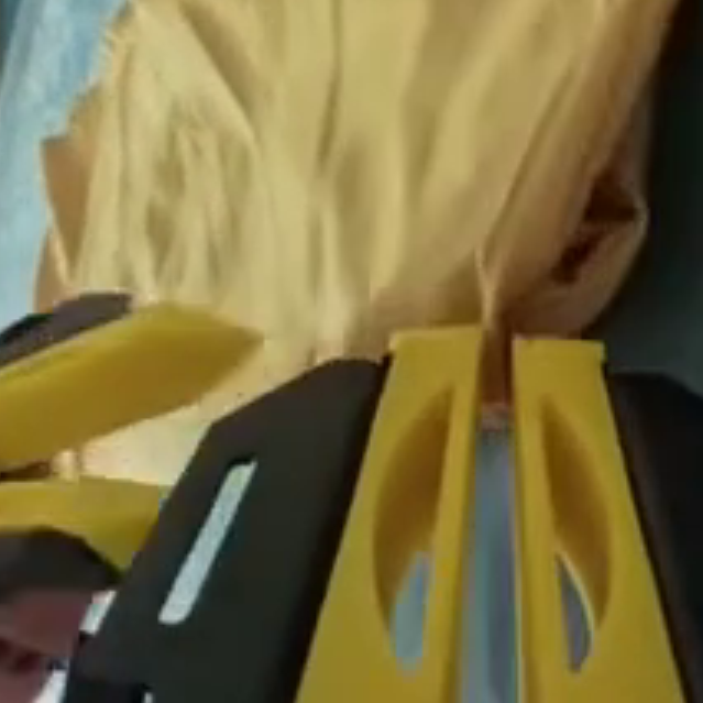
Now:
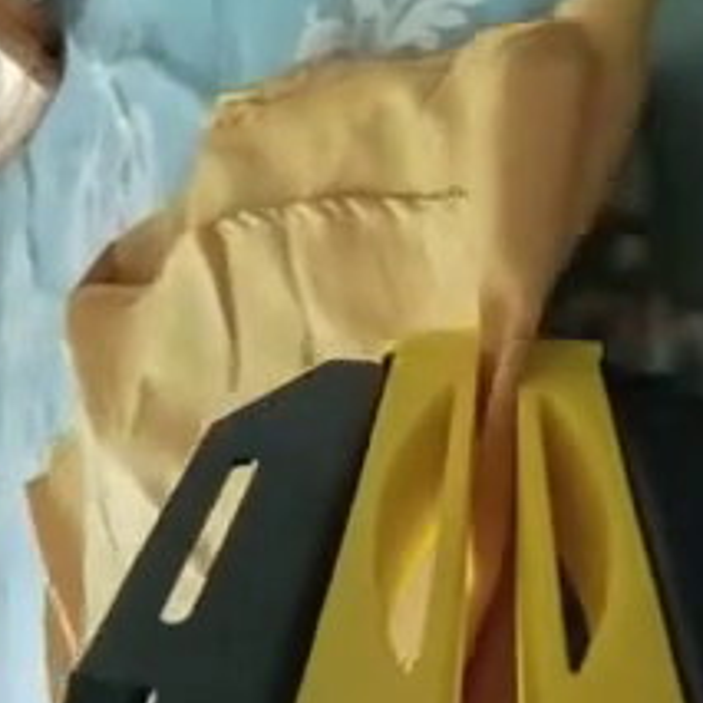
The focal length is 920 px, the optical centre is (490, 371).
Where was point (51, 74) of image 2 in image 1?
out of view
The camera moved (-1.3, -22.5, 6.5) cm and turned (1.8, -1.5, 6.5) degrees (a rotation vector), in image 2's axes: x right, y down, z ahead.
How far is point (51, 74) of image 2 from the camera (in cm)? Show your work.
Match in image 1: out of view, so can't triangulate
Depth by eye: about 82.7 cm
